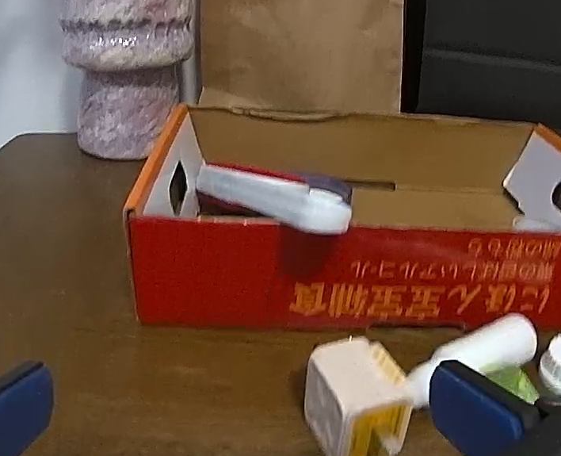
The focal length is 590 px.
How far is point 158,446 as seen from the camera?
244 mm

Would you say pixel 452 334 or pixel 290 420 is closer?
pixel 290 420

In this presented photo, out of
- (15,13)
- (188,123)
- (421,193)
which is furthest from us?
(15,13)

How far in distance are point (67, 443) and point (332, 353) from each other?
124 millimetres

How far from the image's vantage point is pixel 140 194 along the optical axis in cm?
31.3

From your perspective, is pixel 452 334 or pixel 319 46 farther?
pixel 319 46

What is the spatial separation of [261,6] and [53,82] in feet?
0.88

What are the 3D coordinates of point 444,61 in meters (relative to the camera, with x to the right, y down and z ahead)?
(0.151, -0.151, 0.511)

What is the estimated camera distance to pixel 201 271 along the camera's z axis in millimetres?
305

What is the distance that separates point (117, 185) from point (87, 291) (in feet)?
0.57

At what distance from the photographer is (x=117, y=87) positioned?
0.53 metres

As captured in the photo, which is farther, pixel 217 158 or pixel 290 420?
pixel 217 158

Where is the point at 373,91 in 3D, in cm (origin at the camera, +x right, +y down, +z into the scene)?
(9.0, -13.0, 55.4)

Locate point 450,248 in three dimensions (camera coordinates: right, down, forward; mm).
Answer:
(89, 11, 302)

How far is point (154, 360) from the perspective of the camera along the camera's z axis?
0.975 feet

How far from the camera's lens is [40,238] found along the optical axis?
0.41 meters

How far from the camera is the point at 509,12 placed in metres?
0.49

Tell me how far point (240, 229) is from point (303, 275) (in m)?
0.04

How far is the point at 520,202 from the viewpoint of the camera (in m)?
0.49

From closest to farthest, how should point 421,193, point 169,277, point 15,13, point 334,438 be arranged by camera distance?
point 334,438 → point 169,277 → point 421,193 → point 15,13

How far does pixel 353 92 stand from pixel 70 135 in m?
0.31

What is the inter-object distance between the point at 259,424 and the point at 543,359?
15.9cm

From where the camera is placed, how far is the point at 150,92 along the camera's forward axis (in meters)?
0.54
